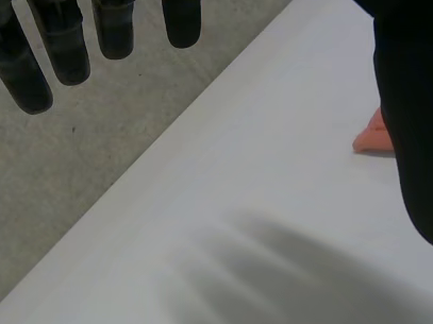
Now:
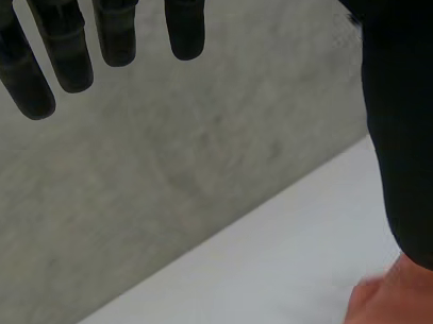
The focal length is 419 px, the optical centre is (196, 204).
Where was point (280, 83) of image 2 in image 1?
out of view
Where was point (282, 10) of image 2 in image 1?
out of view
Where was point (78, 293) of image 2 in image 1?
[108, 152]
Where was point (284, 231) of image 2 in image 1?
[300, 29]
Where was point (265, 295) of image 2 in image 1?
[298, 80]
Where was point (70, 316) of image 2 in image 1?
[107, 175]
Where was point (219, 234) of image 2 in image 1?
[232, 62]
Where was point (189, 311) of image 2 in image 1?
[224, 124]
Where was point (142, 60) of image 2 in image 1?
out of view
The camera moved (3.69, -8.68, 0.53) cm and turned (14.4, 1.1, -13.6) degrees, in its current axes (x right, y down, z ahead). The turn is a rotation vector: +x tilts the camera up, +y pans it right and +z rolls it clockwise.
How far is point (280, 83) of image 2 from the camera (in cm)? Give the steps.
In image 1: out of view, so can't triangulate
Depth by eye ~ 73.6 cm
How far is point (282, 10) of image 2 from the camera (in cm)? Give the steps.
In image 1: out of view, so can't triangulate
Depth by eye ~ 72.9 cm
